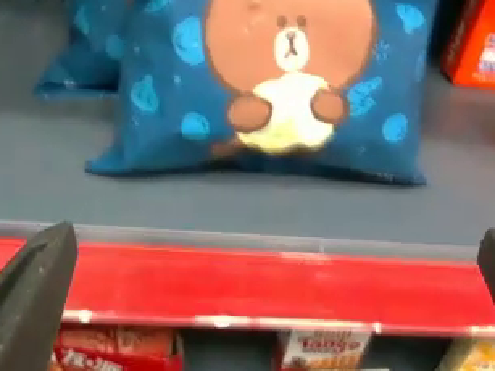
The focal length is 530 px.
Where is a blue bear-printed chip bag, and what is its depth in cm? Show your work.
Position in the image: (273, 63)
Edges: (121, 66), (423, 75)
Size in the image = √((423 - 121)² + (75 - 66)²) = 302 px
Actual size ≈ 16.5 cm
Depth = focal length × actual size / size in the image = 530 × 16.5 / 302 = 29.0 cm
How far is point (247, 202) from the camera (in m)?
0.305
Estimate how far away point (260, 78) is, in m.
0.271
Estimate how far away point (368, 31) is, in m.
0.274
